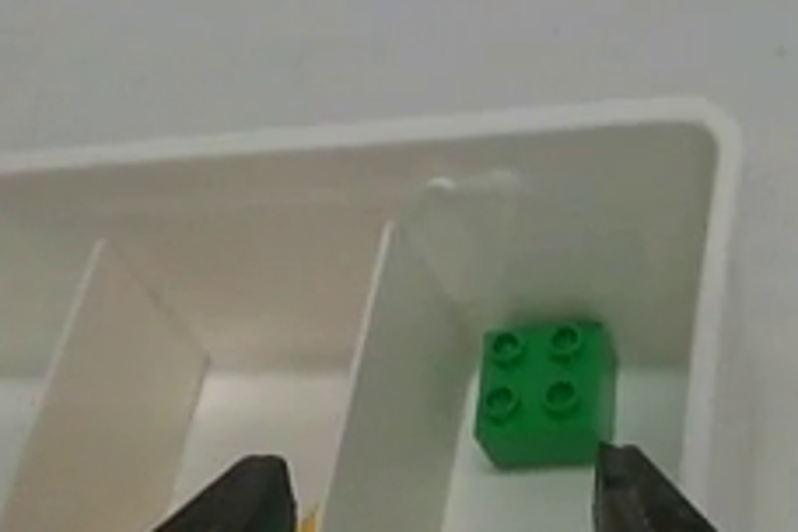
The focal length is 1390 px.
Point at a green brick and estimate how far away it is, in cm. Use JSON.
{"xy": [547, 372], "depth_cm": 35.0}
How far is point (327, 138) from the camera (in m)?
0.321
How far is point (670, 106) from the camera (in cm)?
29.1
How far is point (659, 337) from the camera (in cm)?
35.5
